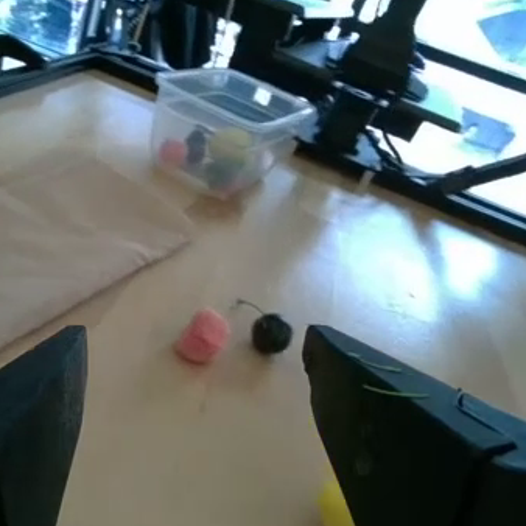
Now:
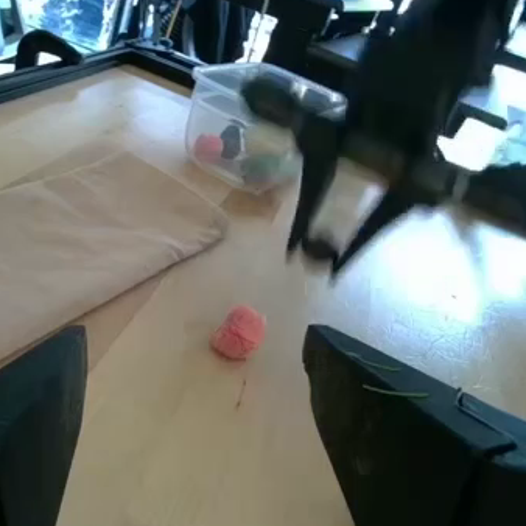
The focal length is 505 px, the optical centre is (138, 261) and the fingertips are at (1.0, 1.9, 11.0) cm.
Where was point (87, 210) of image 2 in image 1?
[52, 217]
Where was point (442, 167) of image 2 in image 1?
[400, 169]
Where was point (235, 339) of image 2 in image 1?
[199, 343]
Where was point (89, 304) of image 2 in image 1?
[53, 312]
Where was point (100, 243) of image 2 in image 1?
[64, 250]
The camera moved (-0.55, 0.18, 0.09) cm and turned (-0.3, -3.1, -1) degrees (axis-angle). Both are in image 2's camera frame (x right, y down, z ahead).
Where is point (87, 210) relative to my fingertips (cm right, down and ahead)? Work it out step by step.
Match in image 1: (52, 217)
Lens distortion: small
Without the rotation = (52, 217) rotated by (0.3, 3.1, 1) degrees = (81, 213)
Parallax in x = 81 - 87 = -6 px, too small to triangulate
Depth by eye ≈ 36.4 cm
Right of the camera = (x - centre x) × depth / focal length = (87 - 138) × 36.4 / 505 = -3.7 cm
Down from the camera = (y - centre y) × depth / focal length = (210 - 261) × 36.4 / 505 = -3.7 cm
From the fingertips = (right, down, depth) - fingertips = (-3.7, -3.7, 36.4) - (1.0, 1.9, 11.0) = (-4.7, -5.6, 25.4) cm
Between the fingers? no
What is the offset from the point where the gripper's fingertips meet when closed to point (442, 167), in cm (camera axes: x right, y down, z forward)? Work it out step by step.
Match in image 1: (400, 169)
Lens distortion: small
Without the rotation = (400, 169) rotated by (0.3, 3.1, 1) degrees = (438, 168)
Parallax in x = 438 - 442 = -4 px, too small to triangulate
Depth by eye ≈ 28.2 cm
Right of the camera ≈ 17.2 cm
Down from the camera ≈ -5.3 cm
From the fingertips = (right, down, depth) - fingertips = (17.2, -5.3, 28.2) - (1.0, 1.9, 11.0) = (16.2, -7.2, 17.2) cm
Between the fingers? no
